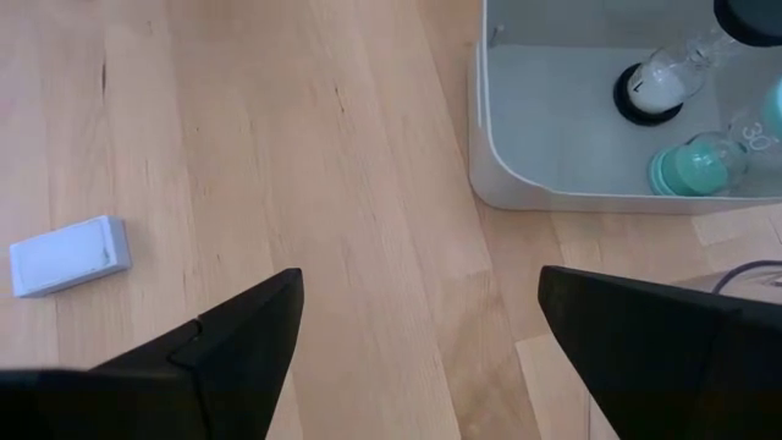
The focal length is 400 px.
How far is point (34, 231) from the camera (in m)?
0.27
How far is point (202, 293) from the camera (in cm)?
25.7
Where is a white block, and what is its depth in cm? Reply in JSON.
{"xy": [70, 256], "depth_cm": 24.6}
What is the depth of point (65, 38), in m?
0.29
